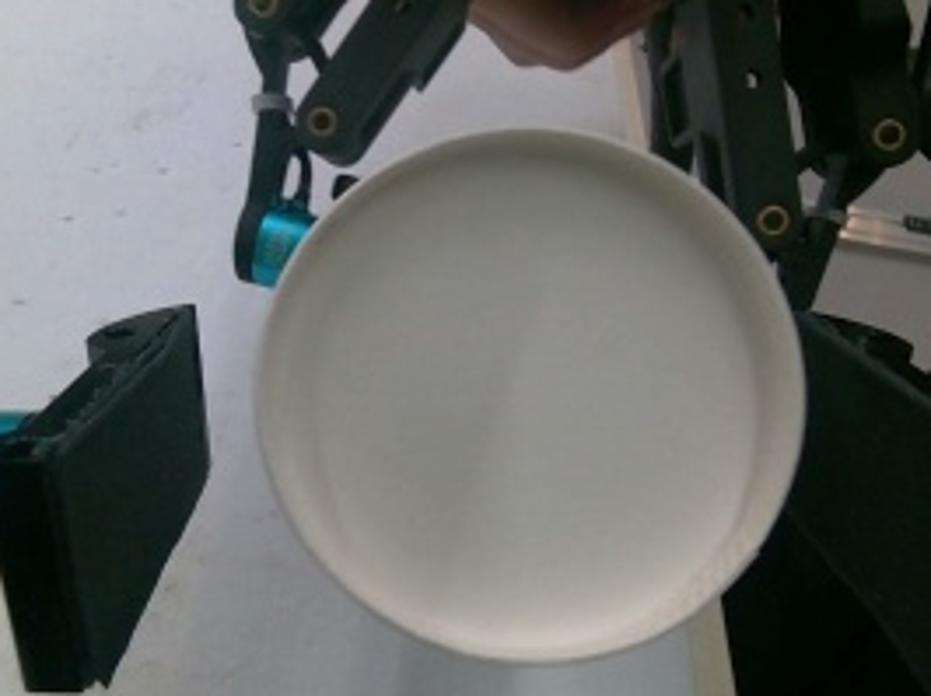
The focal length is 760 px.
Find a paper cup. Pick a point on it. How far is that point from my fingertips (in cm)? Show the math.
Where the fingertips would meet: at (481, 392), depth ≈ 11.4 cm
Paper cup: at (533, 372), depth ≈ 8.4 cm
Forward = object depth - fingertip depth = 8.4 - 11.4 = -3.0 cm
Right of the fingertips ≈ 0.3 cm
Down from the fingertips ≈ -0.4 cm
Distance = sqrt(forward^2 + right^2 + down^2) = sqrt((-3.0)^2 + 0.3^2 + (-0.4)^2) = 3.0 cm
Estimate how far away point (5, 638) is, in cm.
19.8
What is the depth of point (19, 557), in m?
0.069
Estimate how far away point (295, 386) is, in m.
0.084
